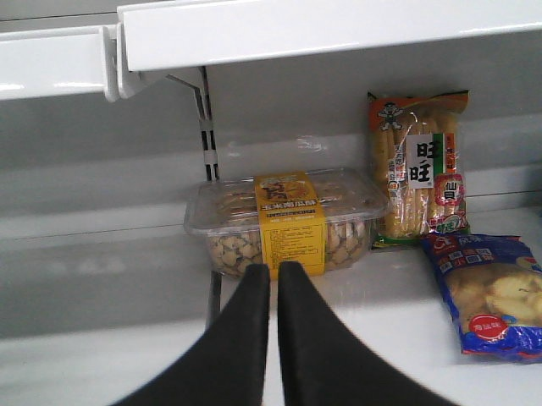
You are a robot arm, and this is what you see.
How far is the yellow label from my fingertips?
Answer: 35.3 cm
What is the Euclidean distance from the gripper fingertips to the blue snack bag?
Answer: 38.4 cm
